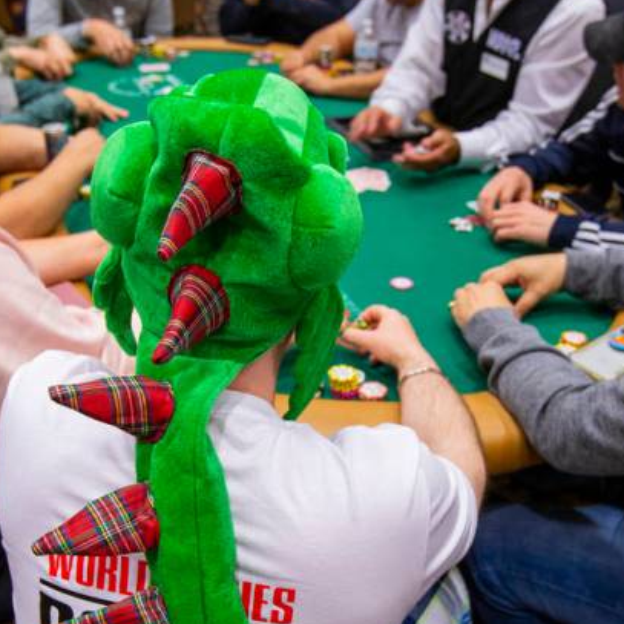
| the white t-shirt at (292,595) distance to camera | 0.873 metres |
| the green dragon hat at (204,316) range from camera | 0.839 metres |
